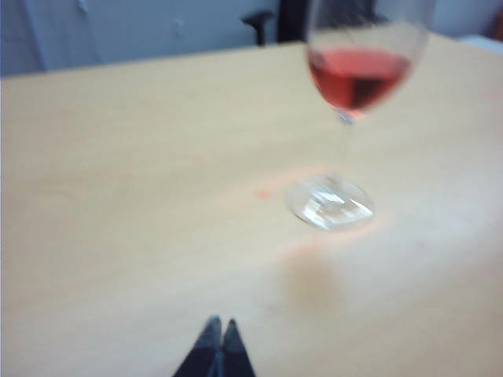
Input: how far sideways is the goblet seen at (355, 75) from the tool tip
(A) right: 0.064 meters
(B) left: 0.064 meters
Output: (A)
Input: I want to point straight at the goblet seen at (355, 75). In my camera view, up or down?
(A) down
(B) up
Output: (B)
Input: Along the line the hand is pointing, how far ahead of the fingertips does the goblet seen at (355, 75) lie?
(A) 0.274 meters
(B) 0.082 meters
(C) 0.150 meters
Output: (C)
